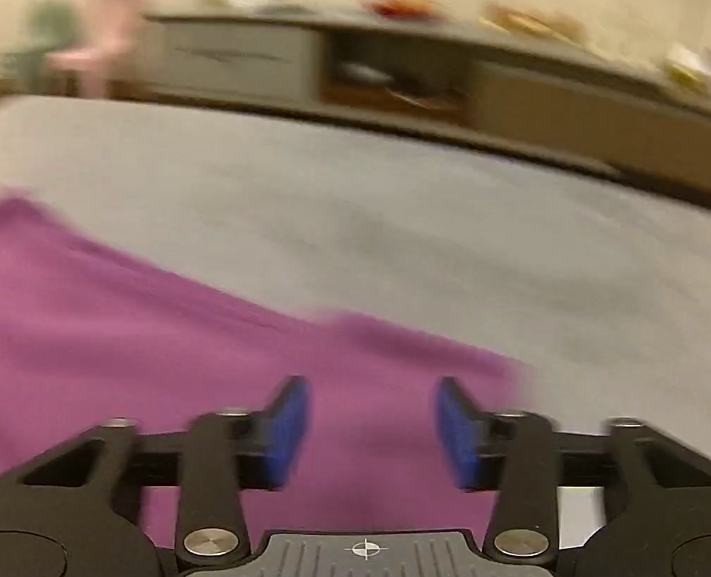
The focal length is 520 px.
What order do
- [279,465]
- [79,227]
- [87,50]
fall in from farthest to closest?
[87,50]
[79,227]
[279,465]

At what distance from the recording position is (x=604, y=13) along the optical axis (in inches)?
55.22

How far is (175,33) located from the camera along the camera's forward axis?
5.168ft

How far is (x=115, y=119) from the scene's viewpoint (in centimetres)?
63.2

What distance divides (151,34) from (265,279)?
211.8 cm

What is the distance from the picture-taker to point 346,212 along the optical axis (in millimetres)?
436

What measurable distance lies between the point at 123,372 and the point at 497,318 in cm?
23.0

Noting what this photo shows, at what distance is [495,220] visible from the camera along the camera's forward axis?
1.444ft

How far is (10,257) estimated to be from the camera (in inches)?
12.43

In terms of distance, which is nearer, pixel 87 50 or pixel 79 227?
pixel 79 227

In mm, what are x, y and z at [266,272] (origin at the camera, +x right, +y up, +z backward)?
(-62, 11, -362)

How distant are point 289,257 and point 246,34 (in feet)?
4.604

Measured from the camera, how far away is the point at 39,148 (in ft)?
1.814

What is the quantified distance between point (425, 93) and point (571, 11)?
58.0cm

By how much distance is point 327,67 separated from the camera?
1521mm

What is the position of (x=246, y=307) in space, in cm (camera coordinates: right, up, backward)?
(-6.3, -1.1, -30.3)

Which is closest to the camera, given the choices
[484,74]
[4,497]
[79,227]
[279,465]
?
[4,497]

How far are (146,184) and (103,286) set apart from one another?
0.198 meters

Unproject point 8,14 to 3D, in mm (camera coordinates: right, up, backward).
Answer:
(-1899, 1472, -2091)

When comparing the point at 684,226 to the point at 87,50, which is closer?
the point at 684,226

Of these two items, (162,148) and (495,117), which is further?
(495,117)

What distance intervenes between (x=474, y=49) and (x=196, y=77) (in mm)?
929

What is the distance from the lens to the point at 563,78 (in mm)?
1289
